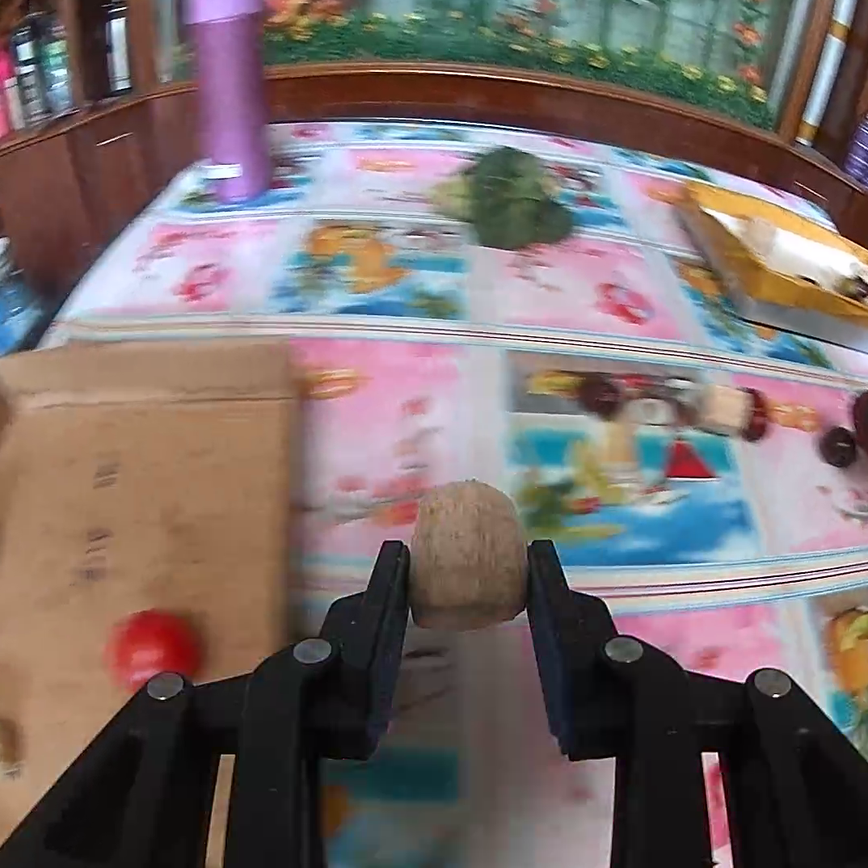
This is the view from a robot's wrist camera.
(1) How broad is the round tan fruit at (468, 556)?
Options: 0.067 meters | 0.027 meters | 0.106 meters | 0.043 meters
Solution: 0.027 meters
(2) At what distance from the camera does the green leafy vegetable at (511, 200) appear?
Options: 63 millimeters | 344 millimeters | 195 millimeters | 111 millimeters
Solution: 344 millimeters
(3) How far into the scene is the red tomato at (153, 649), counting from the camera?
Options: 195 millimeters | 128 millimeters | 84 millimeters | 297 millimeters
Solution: 128 millimeters
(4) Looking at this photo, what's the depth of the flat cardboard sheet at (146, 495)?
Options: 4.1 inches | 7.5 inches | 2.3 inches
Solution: 7.5 inches
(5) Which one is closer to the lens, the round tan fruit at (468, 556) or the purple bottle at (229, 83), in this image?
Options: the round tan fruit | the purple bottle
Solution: the round tan fruit
